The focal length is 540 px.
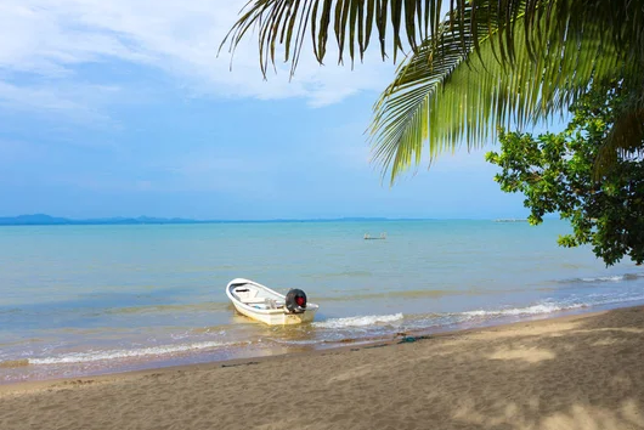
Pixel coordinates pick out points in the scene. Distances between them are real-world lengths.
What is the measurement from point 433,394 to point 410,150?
124 inches

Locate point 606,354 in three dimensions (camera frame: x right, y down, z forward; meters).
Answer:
(3.49, 1.71, 6.61)

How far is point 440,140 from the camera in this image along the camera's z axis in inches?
136

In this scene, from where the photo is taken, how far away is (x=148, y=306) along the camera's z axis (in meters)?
17.2

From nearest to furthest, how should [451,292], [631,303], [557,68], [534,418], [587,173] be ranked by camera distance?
[557,68] → [534,418] → [587,173] → [631,303] → [451,292]

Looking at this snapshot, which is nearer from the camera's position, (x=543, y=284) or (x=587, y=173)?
(x=587, y=173)

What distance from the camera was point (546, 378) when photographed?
5734 mm

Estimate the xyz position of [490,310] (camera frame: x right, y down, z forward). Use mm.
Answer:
(4720, 2681, 15101)

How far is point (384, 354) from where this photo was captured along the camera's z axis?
28.3 feet

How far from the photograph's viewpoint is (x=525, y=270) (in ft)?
85.5

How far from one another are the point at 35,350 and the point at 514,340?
378 inches

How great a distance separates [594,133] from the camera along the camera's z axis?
20.1 ft

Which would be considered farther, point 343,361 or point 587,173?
point 343,361

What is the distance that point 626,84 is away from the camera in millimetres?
4471

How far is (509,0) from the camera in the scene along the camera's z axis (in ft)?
5.57

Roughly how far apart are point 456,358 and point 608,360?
1.83 m

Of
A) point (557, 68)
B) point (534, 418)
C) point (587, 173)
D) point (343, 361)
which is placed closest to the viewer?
point (557, 68)

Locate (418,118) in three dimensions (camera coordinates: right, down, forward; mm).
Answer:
(617, -618, 3457)

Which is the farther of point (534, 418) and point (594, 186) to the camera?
point (594, 186)

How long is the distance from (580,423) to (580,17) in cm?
338

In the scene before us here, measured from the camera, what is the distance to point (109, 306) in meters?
17.7

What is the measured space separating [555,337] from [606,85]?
507 centimetres

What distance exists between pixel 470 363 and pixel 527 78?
14.9 ft
